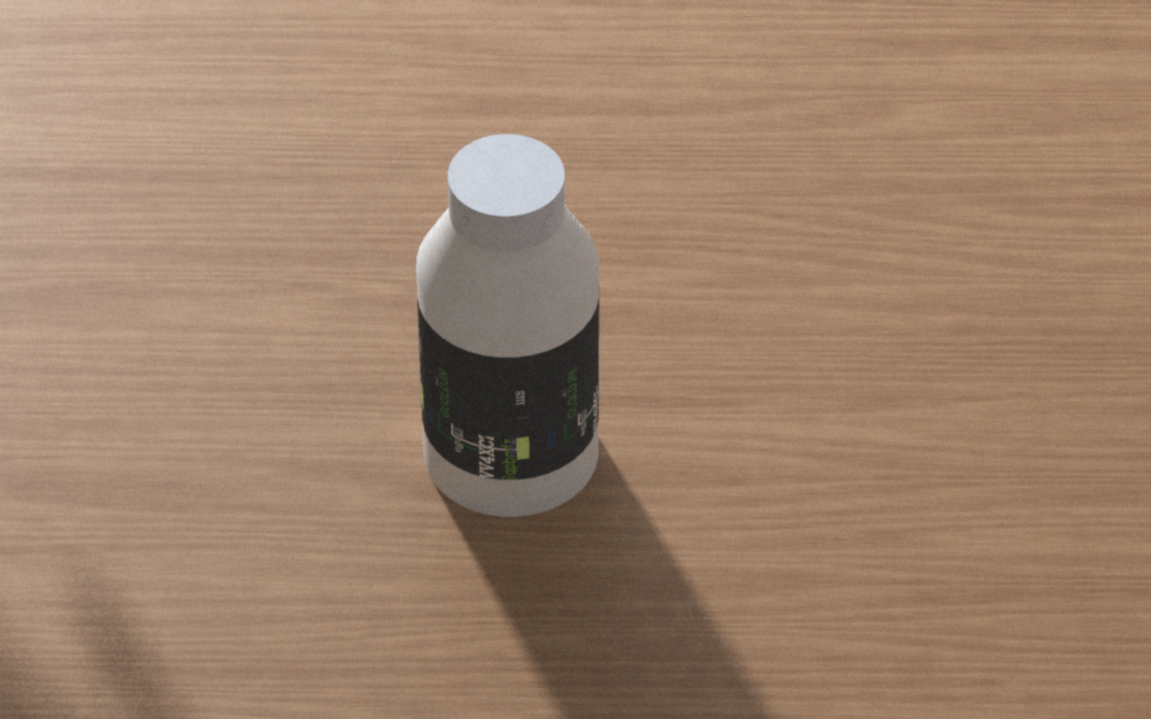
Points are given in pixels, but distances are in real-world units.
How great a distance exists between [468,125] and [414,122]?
0.016 metres

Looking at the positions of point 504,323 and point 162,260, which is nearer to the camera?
point 504,323

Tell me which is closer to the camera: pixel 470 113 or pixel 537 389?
pixel 537 389

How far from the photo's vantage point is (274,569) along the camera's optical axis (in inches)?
46.54

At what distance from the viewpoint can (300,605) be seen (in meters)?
1.173

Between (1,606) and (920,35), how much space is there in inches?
13.35

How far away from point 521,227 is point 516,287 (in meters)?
0.018

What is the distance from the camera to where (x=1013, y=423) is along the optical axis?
1.218 metres

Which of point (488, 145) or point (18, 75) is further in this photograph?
point (18, 75)

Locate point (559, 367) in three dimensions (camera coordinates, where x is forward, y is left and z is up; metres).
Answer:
(1.157, 0.004, -0.002)

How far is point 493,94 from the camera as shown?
130.8cm

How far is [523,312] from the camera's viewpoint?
1140mm

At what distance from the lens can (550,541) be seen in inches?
46.80

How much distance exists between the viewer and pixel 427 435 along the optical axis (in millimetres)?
1193

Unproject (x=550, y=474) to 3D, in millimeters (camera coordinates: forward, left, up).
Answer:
(1186, 7, -31)

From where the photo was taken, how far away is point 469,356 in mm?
1151

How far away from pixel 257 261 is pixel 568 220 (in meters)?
0.145
